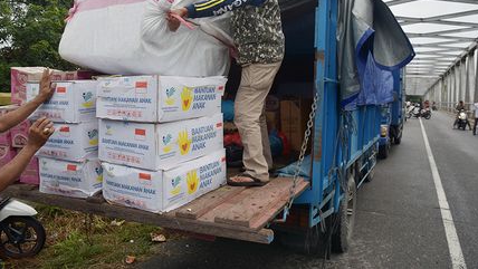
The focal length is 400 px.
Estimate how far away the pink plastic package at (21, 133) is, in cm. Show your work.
Edges: (27, 119), (19, 148)
True size ≈ 24.3 cm
Size in pixels = √((27 - 19)² + (148 - 119)²) = 30 px
Distance from the camera = focal length · true size / size in pixels = 400 · 24.3 / 30 = 324.0 cm
